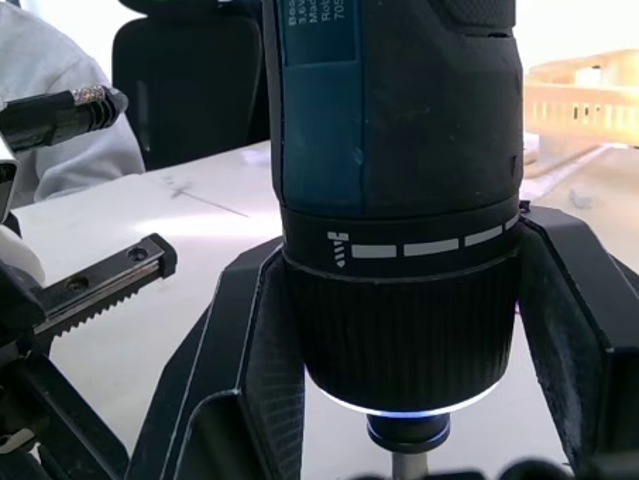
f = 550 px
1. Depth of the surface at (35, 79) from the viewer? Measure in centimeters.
Around 80.1 cm.
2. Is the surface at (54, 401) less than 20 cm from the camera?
yep
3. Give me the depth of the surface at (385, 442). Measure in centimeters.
Roughly 9.4 cm.
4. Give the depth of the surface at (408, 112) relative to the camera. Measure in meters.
0.068 m or so.
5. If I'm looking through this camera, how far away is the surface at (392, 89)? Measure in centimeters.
I'd estimate 6.7 cm.
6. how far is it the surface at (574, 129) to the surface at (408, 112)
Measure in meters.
The distance is about 0.440 m.
